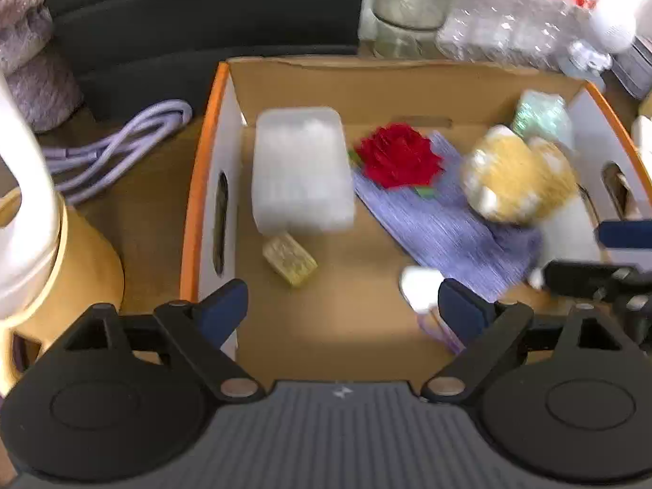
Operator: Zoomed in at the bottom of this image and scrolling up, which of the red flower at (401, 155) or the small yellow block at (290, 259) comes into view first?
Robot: the small yellow block
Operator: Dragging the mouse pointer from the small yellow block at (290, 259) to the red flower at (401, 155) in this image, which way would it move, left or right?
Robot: right
